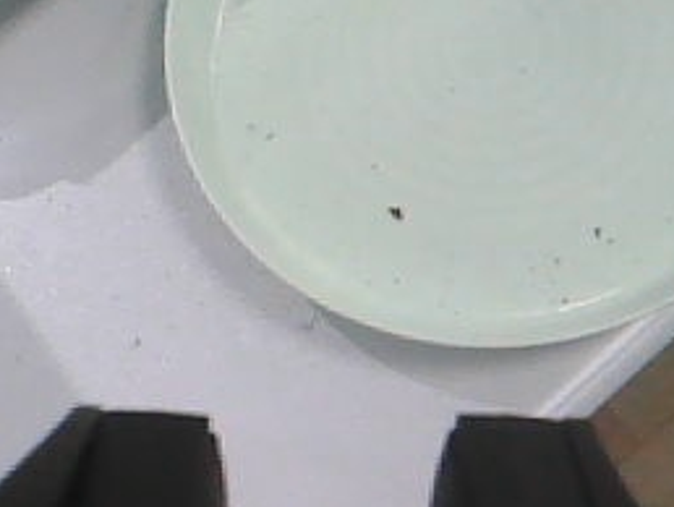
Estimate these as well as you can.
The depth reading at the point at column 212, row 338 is 0.364 metres.
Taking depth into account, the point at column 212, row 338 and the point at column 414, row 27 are 0.108 metres apart.
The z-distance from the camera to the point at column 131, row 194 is 0.378 metres.
